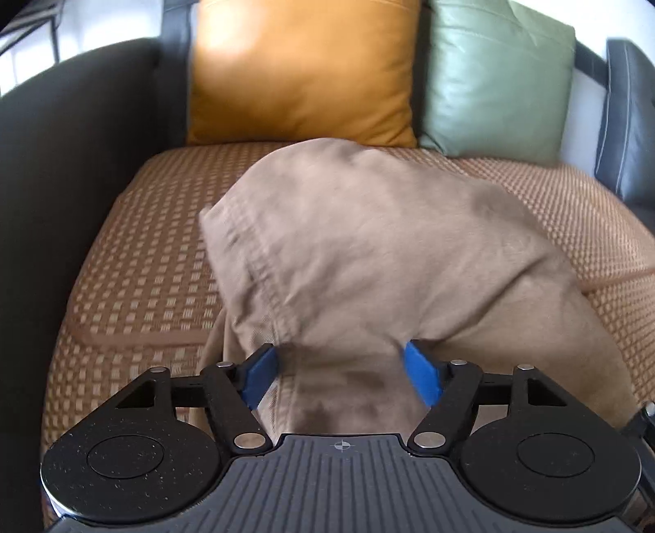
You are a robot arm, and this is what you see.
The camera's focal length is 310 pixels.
camera depth of the point at (143, 214): 31.9 centimeters.
nearer of the point at (98, 155) and the point at (450, 113): The point at (98, 155).
the point at (249, 75) range from camera: 41.4 centimeters.
straight-line distance the point at (249, 75) to the point at (450, 113): 36.7 centimeters.
estimated depth of the point at (180, 298): 24.0 centimeters.
